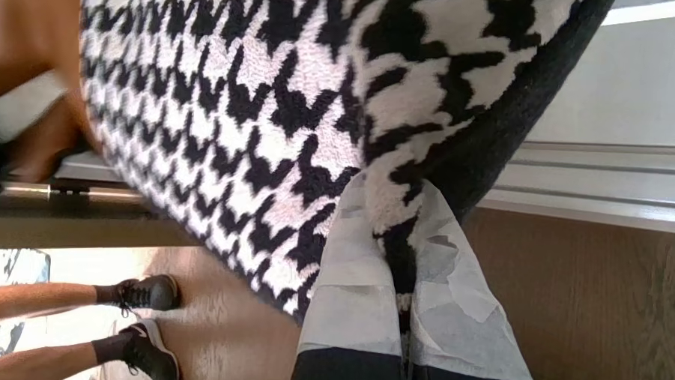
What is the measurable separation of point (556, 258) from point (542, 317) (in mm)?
88

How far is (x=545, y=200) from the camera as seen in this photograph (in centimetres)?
63.6

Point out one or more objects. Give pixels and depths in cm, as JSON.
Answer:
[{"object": "wooden floor", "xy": [649, 342], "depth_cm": 59.0}]

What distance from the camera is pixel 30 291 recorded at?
1.274 m

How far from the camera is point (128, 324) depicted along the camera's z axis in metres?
1.613

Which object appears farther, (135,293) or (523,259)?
(135,293)

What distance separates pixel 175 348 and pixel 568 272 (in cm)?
112.4

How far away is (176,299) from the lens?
1.400 metres

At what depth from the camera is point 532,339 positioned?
69.1 centimetres

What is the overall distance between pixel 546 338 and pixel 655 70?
0.378m

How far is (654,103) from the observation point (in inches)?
21.72

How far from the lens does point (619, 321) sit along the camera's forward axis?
616mm

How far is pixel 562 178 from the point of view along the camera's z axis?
62.2cm

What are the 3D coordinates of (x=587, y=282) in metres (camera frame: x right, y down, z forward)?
(0.345, 0.128, 0.649)

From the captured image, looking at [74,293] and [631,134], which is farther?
[74,293]

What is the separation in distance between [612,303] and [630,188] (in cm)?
16.5

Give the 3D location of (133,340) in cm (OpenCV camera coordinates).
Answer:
(-61.1, 45.3, 143.0)
